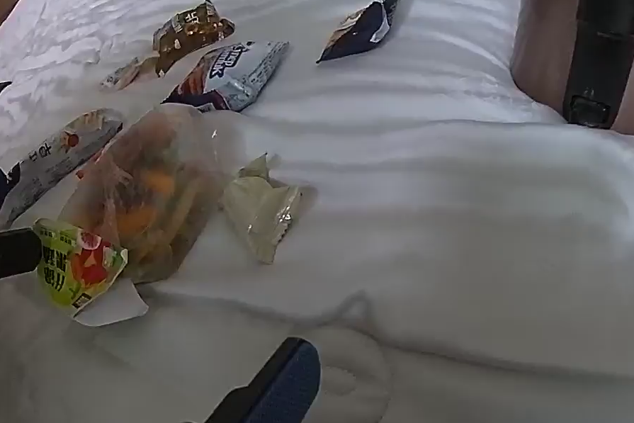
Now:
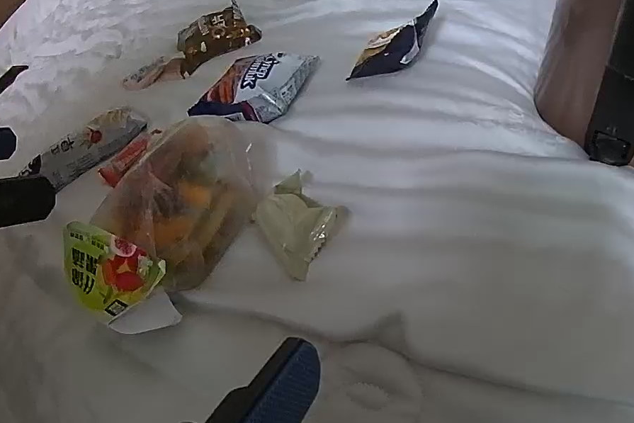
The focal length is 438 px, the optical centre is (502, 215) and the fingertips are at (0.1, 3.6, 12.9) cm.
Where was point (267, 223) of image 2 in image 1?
[232, 208]
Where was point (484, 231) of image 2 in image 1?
[455, 202]
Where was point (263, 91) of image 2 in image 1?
[231, 79]
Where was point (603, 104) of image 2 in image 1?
[578, 66]
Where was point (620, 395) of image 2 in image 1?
[605, 369]
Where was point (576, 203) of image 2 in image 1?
[553, 169]
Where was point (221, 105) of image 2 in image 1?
[191, 97]
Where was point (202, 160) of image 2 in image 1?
[165, 147]
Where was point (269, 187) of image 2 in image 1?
[235, 171]
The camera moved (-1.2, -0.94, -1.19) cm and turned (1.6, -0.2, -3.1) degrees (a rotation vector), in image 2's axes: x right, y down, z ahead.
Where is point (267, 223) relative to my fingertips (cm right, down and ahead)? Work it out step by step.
Match in image 1: (232, 208)
Lens distortion: too large to triangulate
Depth ≈ 20.3 cm
Right of the camera ≈ -12.2 cm
Down from the camera ≈ 0.5 cm
From the fingertips = (right, down, depth) - fingertips = (-12.2, 0.5, 20.3) - (0.1, 3.6, 12.9) = (-12.3, -3.1, 7.4) cm
Would closing now pinch that exact spot? no
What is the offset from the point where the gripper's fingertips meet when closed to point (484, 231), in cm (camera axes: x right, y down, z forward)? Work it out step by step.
Match in image 1: (455, 202)
Lens distortion: small
With the camera's turn undone = (455, 202) rotated by (-1.6, 0.2, 3.1) degrees = (457, 212)
Shift in x = 457 - 484 = -27 px
Pixels from centre = 457 - 502 = -45 px
Depth = (focal length × move right - pixels from centre × move ahead) / shift = (438 × (-1.2) - (-45) × (-1.19)) / (-27) = (-525.6 - 53.55) / (-27) = -579.15 / (-27) = 21.4 cm
Right of the camera = (x - centre x) × depth / focal length = (484 - 502) × 21.4 / 438 = -0.9 cm
Down from the camera = (y - centre y) × depth / focal length = (231 - 215) × 21.4 / 438 = 0.8 cm
From the fingertips = (right, down, depth) - fingertips = (-0.9, 0.8, 21.4) - (0.1, 3.6, 12.9) = (-1.0, -2.8, 8.5) cm
Would closing now pinch that exact spot? no
